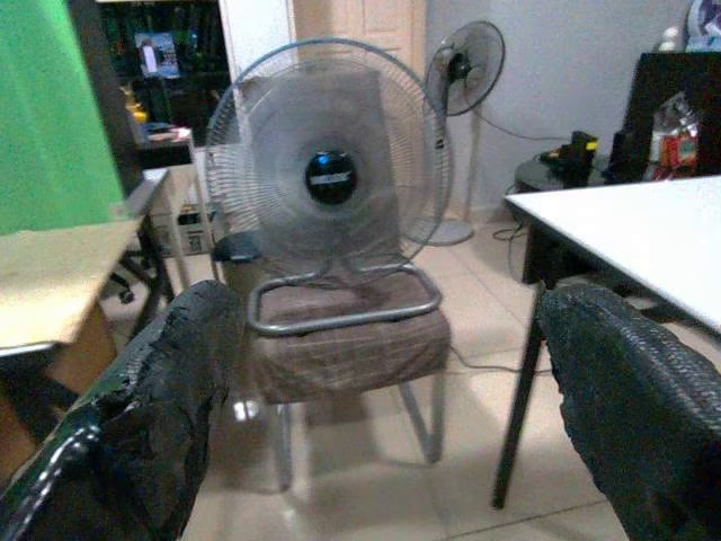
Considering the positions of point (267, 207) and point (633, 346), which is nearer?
point (633, 346)

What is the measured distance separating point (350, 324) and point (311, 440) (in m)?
0.442

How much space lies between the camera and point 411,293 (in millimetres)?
1000

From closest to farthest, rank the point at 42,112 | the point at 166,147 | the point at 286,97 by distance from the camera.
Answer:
the point at 42,112 < the point at 286,97 < the point at 166,147

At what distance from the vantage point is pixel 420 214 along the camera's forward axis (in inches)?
36.00

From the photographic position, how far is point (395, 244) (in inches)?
36.96

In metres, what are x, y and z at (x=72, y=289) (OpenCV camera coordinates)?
(-0.356, 0.028, 0.566)

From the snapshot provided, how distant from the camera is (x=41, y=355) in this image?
0.464 metres

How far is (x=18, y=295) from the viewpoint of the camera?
0.554 metres

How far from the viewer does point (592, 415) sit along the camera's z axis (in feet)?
0.265

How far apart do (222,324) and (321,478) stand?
110.7 centimetres

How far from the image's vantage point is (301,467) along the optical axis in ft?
3.633

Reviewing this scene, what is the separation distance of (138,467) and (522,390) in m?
0.852

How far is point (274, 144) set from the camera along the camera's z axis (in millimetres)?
836

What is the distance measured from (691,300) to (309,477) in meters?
0.904

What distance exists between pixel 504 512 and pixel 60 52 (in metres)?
1.168

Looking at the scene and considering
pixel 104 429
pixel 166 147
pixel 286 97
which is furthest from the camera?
pixel 166 147

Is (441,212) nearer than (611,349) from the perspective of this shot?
No

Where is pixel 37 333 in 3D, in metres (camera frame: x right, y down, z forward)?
(-0.335, 0.070, 0.476)

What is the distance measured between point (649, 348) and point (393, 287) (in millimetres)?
962

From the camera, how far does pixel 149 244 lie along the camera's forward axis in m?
1.042

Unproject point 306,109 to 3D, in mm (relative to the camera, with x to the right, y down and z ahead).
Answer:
(-95, -284, 831)
